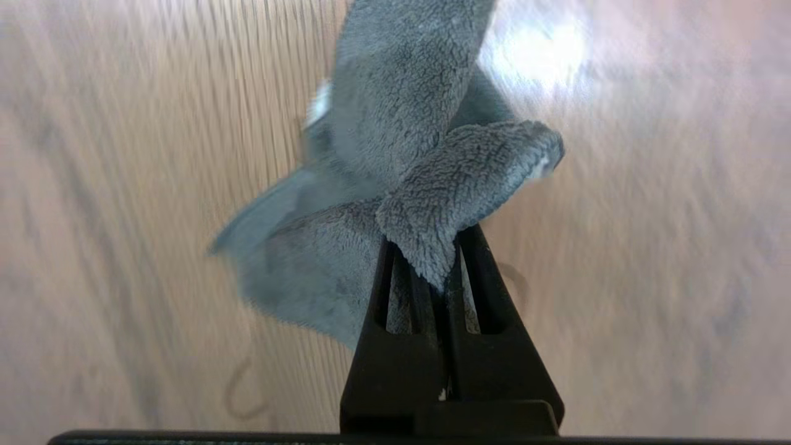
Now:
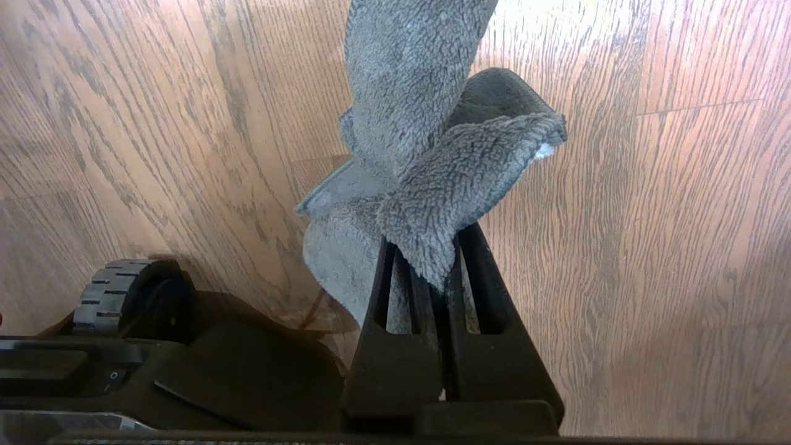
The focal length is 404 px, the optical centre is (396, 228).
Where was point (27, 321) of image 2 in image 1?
out of view
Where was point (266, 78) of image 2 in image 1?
[187, 376]
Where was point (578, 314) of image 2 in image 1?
out of view
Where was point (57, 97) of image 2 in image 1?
out of view
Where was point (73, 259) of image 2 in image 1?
out of view
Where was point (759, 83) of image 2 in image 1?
out of view
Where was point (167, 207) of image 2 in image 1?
out of view
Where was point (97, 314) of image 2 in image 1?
out of view
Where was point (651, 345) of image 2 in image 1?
out of view
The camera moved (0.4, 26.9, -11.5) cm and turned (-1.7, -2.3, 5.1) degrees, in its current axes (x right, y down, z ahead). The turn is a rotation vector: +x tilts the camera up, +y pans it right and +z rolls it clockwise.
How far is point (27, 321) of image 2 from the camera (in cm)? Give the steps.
Match in image 1: out of view, so can't triangulate
Depth ≈ 59.7 cm
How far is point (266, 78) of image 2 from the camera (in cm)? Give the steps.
Match in image 1: (187, 376)
Lens distortion: small
Corrected for the turn = (187, 376) rotated by (1.7, 2.3, -5.1) degrees = (222, 377)
Parallax in y = 377 − 78 = 299 px
Pixels from centre = 377 − 228 = 149 px
Depth = (focal length × move down − pixels from centre × move ahead) / parallax = (404 × 26.9 − 149 × (-11.5)) / 299 = (10867.6 − (-1713.5)) / 299 = 12581.1 / 299 = 42.1 cm
